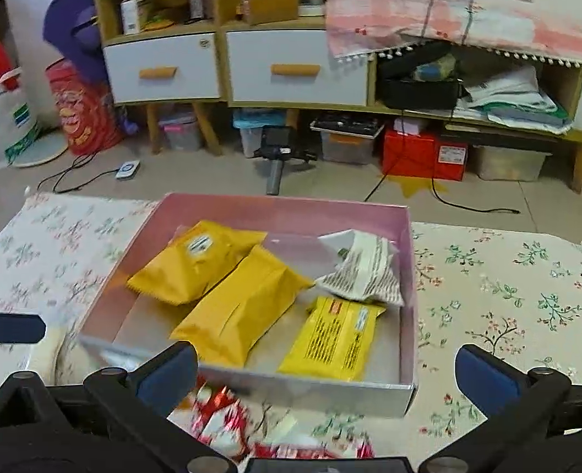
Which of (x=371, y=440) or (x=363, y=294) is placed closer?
(x=371, y=440)

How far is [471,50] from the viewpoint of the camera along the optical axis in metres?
0.858

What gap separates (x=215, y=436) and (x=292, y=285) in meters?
0.133

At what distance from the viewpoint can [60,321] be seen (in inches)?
12.97

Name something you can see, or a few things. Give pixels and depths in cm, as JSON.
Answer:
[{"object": "flowered cloth", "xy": [522, 301], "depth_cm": 32.6}]

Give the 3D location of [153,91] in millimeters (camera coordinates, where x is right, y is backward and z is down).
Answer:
(-395, -1069, -410)

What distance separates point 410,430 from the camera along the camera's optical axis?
24.8 centimetres

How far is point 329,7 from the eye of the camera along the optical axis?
2.909 ft

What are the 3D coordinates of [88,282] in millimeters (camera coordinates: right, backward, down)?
(-211, -386, 46)

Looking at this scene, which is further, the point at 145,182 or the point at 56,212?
the point at 145,182

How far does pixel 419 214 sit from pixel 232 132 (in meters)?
0.621

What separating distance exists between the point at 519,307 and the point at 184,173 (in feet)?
3.305

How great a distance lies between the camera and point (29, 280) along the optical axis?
394 mm

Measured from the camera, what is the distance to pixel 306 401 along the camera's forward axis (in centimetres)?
25.6

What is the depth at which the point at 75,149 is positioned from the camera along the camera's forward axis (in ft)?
4.310

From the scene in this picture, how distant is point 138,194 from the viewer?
3.576ft

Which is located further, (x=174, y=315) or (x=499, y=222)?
(x=499, y=222)

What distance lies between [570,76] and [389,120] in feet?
1.661
